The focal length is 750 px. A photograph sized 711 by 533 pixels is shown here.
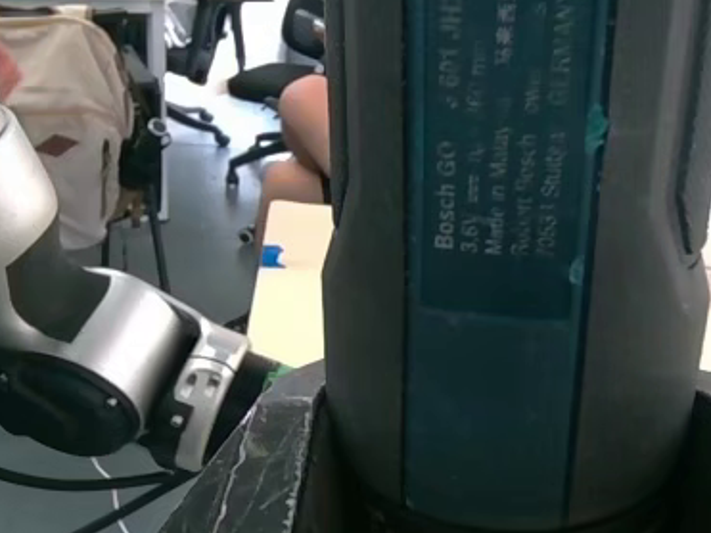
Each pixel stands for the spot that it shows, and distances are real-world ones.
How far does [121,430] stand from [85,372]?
28mm

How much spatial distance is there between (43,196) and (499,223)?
0.919 feet

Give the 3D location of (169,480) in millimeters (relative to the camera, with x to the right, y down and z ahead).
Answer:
(-82, 95, 343)

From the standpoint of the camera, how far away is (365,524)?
0.255 feet

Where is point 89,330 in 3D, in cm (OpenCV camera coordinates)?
(-10.5, 2.6, 31.3)

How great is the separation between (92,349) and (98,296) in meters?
0.025

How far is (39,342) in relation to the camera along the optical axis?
1.013 feet

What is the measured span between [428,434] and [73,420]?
0.272 m

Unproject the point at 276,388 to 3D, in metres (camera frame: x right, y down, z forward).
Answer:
(-0.008, 0.013, 0.082)

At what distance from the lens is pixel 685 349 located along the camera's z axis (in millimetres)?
64

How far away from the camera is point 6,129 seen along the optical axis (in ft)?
0.957

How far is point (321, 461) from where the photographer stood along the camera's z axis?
0.072m

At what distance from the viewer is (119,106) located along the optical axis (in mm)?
1310

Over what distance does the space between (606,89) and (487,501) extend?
0.123 ft

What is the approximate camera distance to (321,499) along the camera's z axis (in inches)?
2.76

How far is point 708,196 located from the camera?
0.061 metres

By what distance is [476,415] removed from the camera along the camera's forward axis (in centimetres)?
6.5

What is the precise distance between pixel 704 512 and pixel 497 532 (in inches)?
0.84
